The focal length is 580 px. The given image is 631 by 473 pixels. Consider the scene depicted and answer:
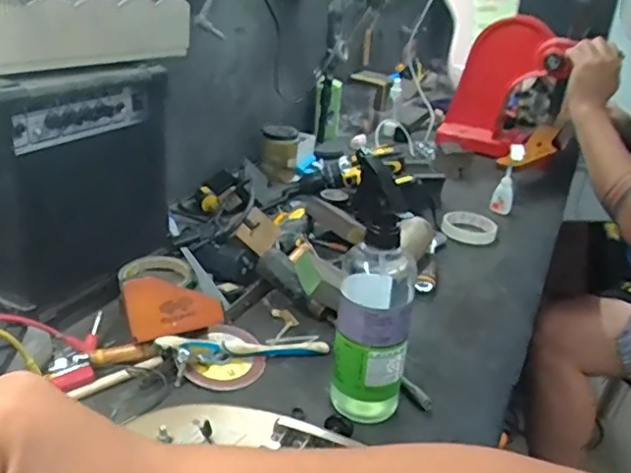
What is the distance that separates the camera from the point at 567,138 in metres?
1.279

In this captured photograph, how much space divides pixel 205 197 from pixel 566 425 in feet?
2.835

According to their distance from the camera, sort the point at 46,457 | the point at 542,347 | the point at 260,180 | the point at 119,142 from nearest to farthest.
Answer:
the point at 46,457
the point at 119,142
the point at 260,180
the point at 542,347

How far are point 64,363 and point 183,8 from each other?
428 millimetres

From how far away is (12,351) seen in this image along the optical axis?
510mm

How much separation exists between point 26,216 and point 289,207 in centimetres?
50.4

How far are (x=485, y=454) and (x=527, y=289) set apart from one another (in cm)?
51.2

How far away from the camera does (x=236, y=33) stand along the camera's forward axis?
1.024 m

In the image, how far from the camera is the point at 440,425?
553 millimetres

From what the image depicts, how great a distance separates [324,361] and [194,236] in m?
0.297

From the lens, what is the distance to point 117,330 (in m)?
0.641

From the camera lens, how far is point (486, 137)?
1362 mm

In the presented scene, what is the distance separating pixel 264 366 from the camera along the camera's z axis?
24.01 inches

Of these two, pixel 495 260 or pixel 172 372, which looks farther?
pixel 495 260

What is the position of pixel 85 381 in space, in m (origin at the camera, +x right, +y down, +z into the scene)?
(-0.220, 0.138, 0.548)

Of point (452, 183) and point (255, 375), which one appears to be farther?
point (452, 183)

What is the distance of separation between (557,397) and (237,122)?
0.837 metres

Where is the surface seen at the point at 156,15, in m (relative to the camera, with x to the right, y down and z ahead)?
(-0.184, -0.256, 0.666)

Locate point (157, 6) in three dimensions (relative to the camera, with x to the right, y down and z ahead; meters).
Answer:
(-0.182, -0.265, 0.663)

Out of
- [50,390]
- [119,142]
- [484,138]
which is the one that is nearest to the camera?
[50,390]

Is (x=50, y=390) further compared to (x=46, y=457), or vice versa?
(x=50, y=390)

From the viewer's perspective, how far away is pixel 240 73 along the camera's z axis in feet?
3.509

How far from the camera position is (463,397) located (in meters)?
0.588
